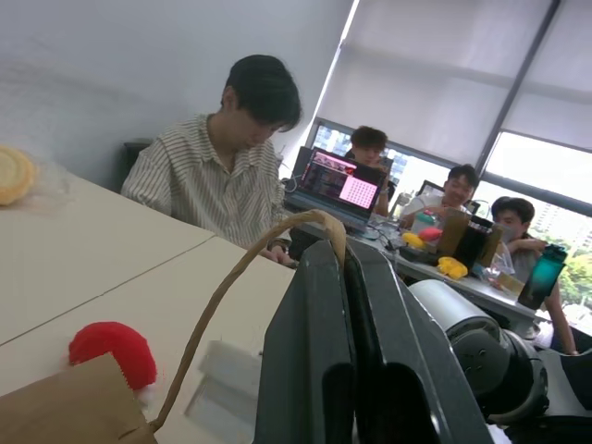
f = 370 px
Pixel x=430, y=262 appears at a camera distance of 120 centimeters.
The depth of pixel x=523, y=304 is 106 centimeters.
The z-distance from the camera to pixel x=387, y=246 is 125 centimeters.
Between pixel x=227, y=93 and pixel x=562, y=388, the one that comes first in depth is pixel x=562, y=388.
